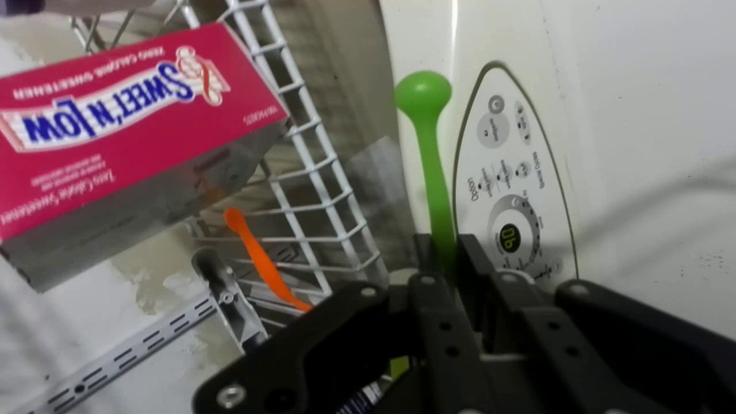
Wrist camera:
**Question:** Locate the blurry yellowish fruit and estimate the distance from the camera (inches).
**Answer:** blurry yellowish fruit not visible

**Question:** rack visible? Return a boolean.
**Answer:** true

